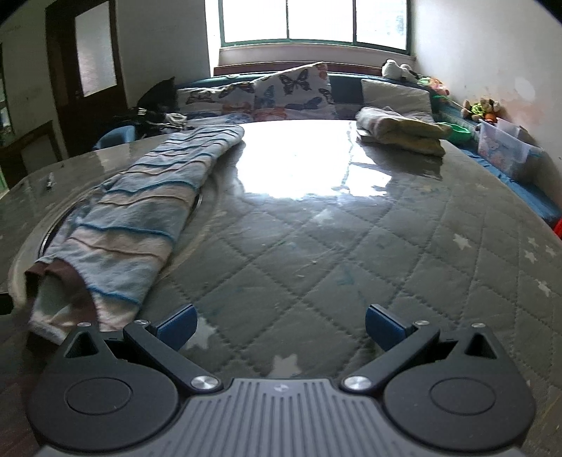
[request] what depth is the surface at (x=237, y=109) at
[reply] approximately 63.9 in
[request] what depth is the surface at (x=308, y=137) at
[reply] approximately 17.8 in
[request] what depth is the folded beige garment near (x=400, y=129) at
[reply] approximately 15.2 in
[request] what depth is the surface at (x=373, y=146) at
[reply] approximately 16.5 in
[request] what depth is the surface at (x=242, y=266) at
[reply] approximately 8.0 in
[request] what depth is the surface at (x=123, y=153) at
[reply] approximately 18.7 in
